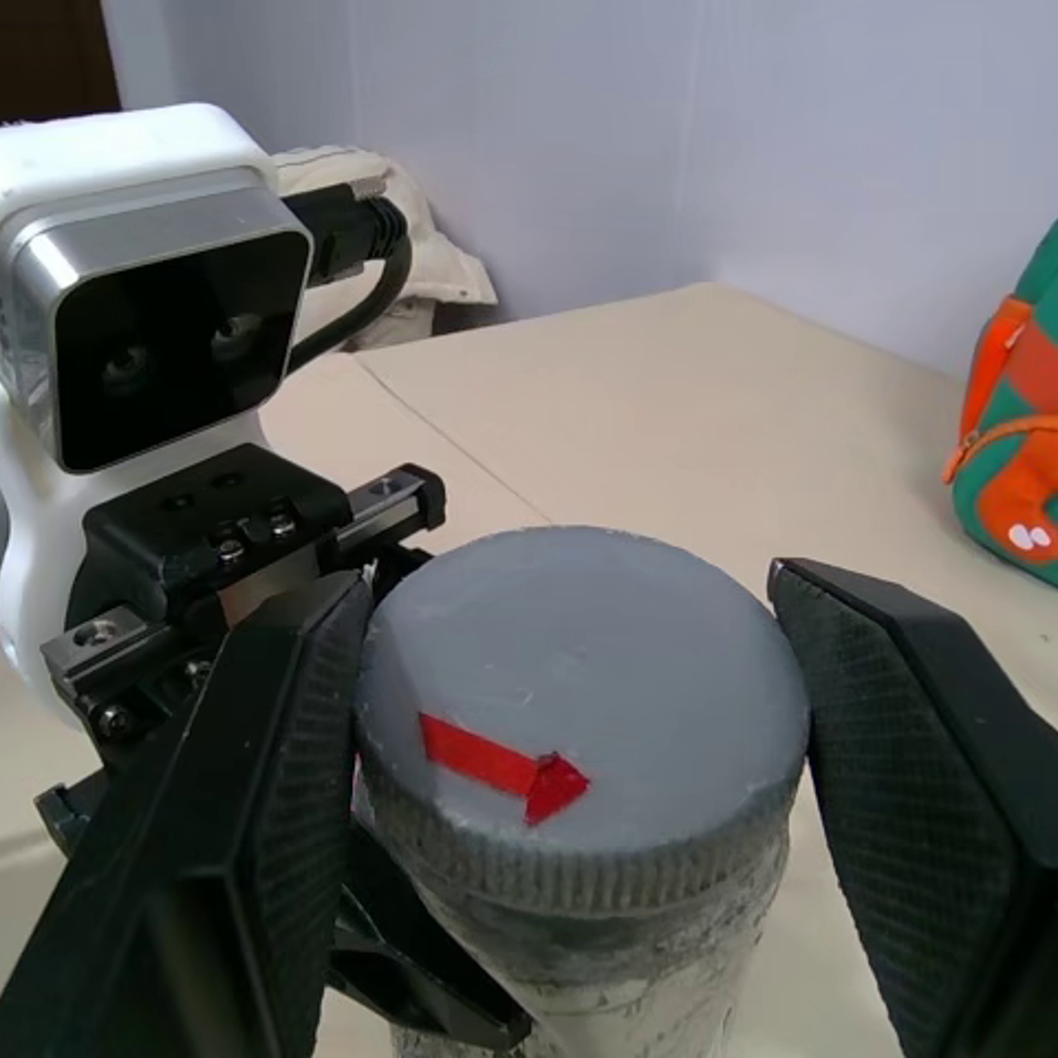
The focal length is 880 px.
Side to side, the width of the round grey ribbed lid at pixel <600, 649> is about 0.045 meters.
